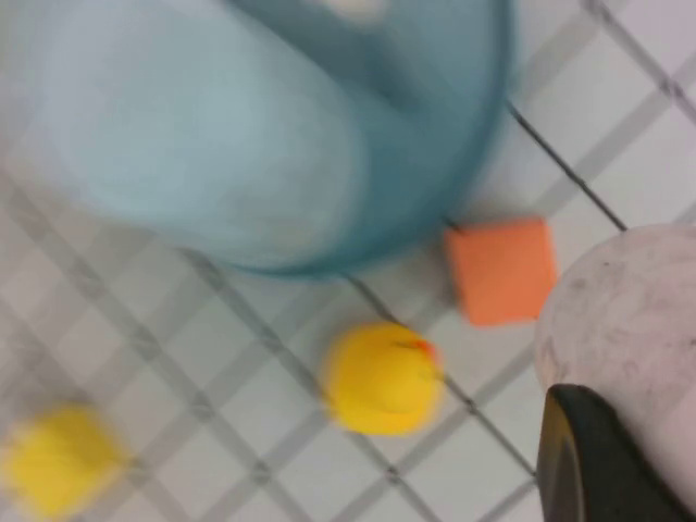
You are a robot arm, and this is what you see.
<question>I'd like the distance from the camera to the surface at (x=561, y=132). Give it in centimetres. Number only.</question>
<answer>29.5</answer>
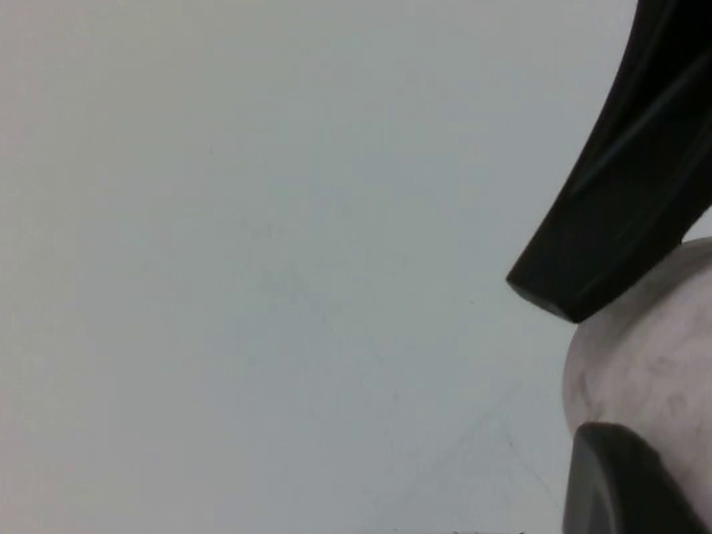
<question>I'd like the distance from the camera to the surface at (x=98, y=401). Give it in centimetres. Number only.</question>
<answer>41.5</answer>
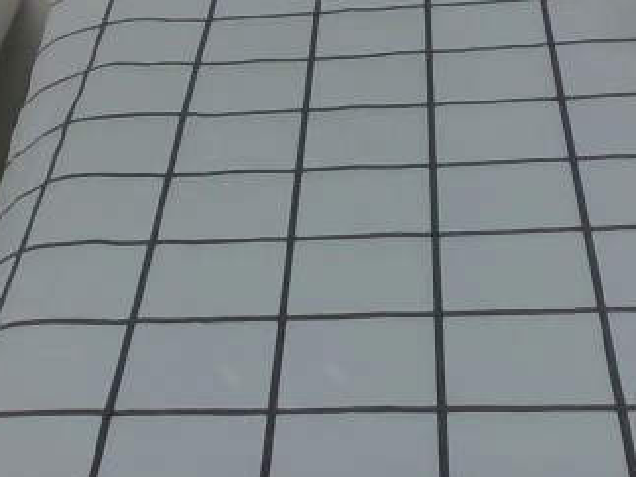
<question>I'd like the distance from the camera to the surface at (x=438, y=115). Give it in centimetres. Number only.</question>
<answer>44.9</answer>
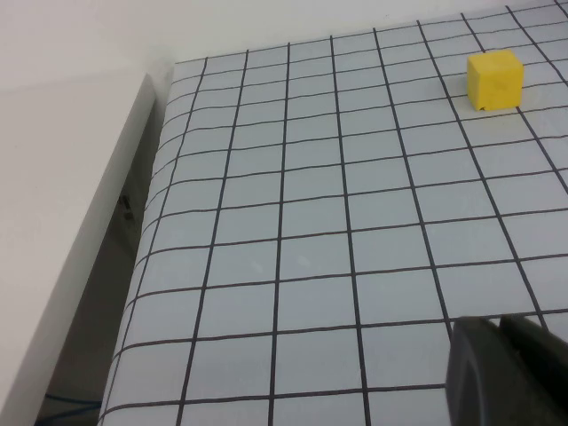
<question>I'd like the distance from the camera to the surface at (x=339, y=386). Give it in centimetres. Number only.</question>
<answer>27.5</answer>
